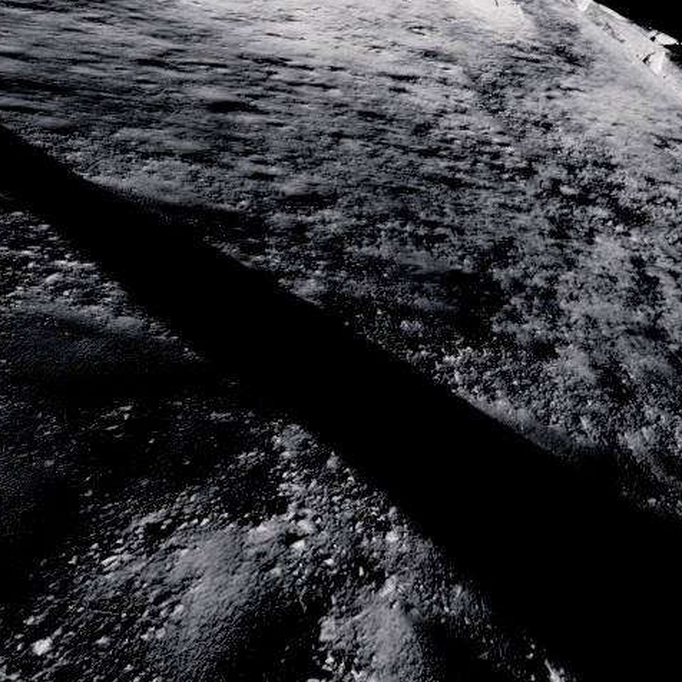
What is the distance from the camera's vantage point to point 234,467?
8.74ft

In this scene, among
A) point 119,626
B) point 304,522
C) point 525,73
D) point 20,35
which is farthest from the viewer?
point 525,73

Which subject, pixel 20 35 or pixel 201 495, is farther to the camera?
pixel 20 35

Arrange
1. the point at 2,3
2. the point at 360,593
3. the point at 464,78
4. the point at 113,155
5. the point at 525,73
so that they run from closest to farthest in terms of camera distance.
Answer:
the point at 360,593 → the point at 113,155 → the point at 2,3 → the point at 464,78 → the point at 525,73

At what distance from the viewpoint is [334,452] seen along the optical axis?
10.6ft

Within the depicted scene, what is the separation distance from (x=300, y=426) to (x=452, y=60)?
28095 mm

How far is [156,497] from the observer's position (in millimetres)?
2236

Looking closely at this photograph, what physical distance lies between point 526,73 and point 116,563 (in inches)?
1355

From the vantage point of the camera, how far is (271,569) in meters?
2.16

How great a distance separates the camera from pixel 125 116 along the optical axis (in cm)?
913

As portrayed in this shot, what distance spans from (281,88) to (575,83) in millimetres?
24346

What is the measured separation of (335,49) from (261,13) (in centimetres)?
361

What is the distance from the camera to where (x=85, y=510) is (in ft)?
6.58

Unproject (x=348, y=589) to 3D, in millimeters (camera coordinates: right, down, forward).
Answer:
(35, 1292, 2263)

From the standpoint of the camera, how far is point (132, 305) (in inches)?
158

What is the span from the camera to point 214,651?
171cm

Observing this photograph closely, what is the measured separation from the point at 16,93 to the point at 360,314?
7866 mm

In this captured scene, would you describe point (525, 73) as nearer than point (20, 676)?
No

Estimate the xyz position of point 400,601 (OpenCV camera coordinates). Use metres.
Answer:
(0.31, 1.39, 2.35)

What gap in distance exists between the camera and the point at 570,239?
41.6ft

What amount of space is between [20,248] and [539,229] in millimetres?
11628

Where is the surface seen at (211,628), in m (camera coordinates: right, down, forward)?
(-0.55, 1.21, 1.78)

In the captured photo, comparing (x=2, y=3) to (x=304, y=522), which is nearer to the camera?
(x=304, y=522)
